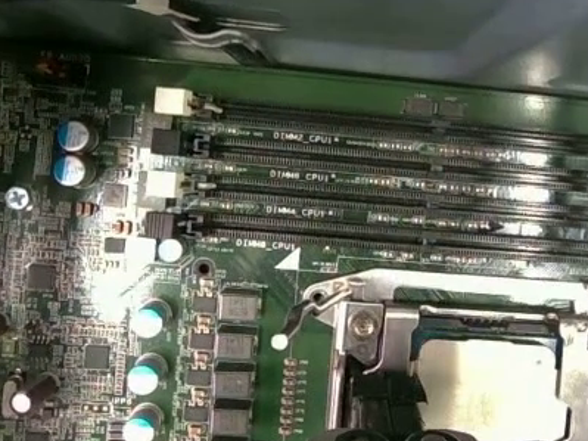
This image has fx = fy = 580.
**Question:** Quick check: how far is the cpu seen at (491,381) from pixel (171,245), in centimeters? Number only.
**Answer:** 9.5

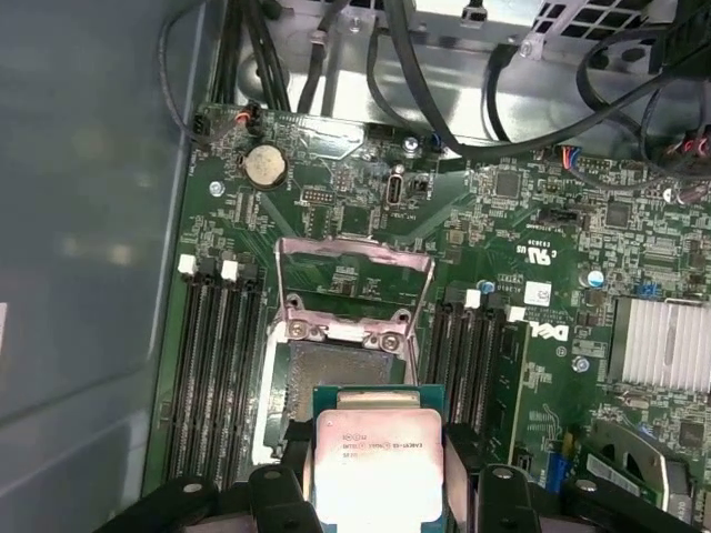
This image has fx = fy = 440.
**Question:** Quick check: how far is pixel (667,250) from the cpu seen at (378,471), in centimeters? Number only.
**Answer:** 18.9

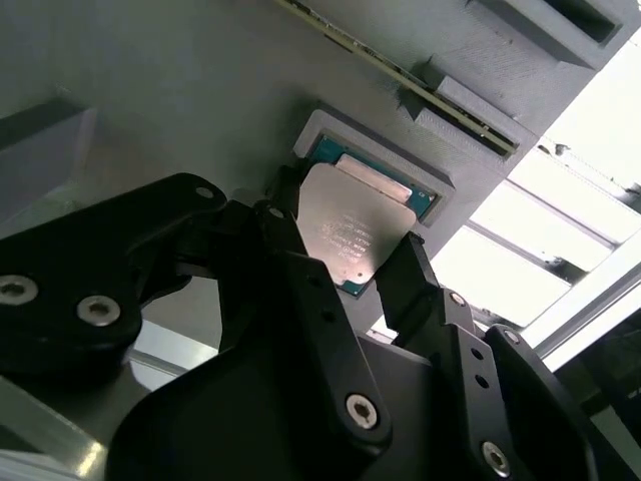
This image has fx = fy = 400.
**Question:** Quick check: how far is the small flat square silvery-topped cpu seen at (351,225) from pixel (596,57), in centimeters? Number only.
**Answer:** 8.5

